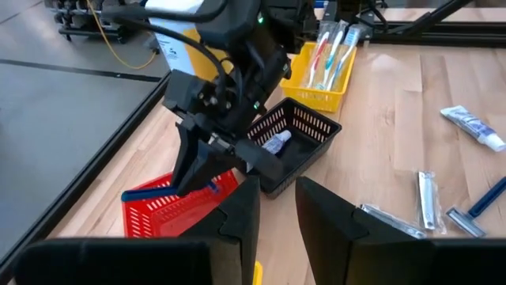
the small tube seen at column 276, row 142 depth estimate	16.2 inches
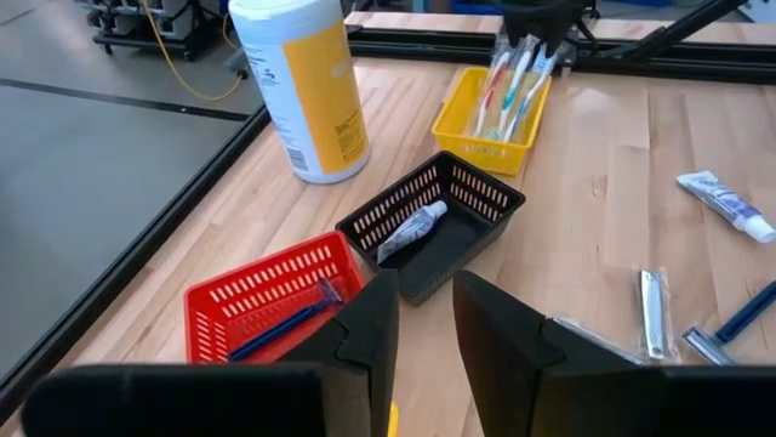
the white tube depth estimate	15.8 inches
